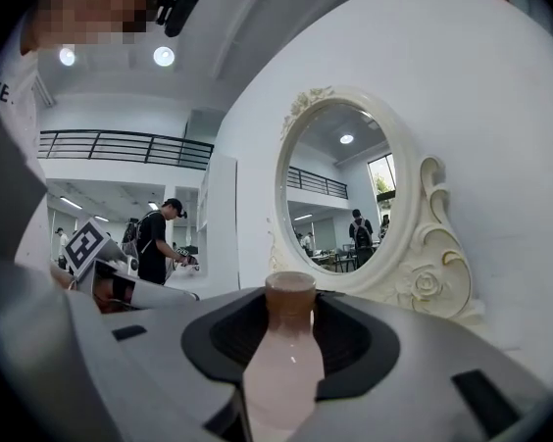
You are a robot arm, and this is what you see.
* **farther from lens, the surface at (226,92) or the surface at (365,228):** the surface at (226,92)
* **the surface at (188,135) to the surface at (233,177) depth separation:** 222 cm
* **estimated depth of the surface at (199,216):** 174 cm
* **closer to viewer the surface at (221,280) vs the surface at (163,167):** the surface at (221,280)
